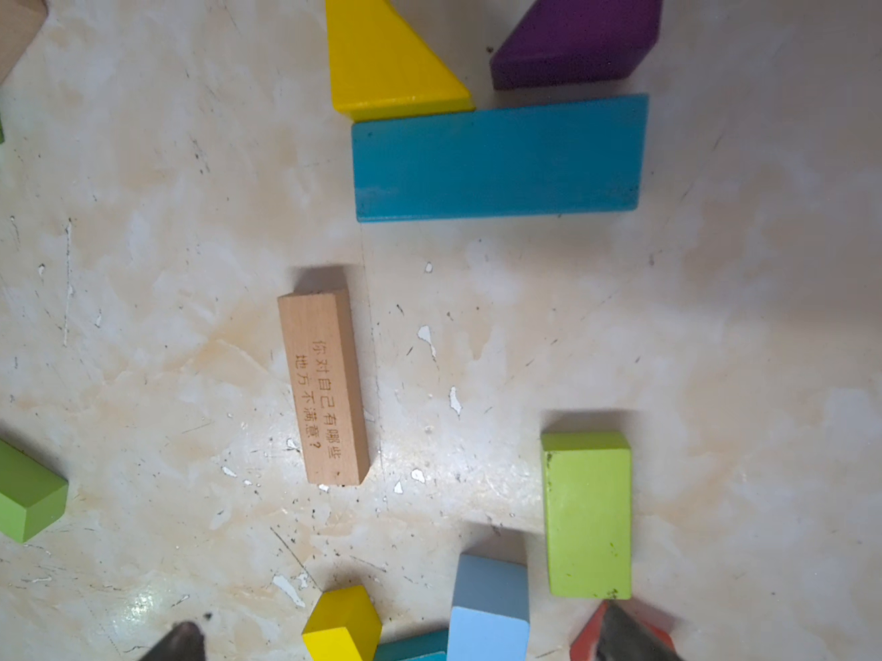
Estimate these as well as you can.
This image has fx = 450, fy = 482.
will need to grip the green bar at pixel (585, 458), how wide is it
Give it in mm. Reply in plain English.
Roughly 30 mm.
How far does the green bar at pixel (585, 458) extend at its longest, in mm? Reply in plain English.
It's 62 mm long.
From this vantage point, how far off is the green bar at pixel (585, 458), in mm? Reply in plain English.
The green bar at pixel (585, 458) sits about 163 mm away.
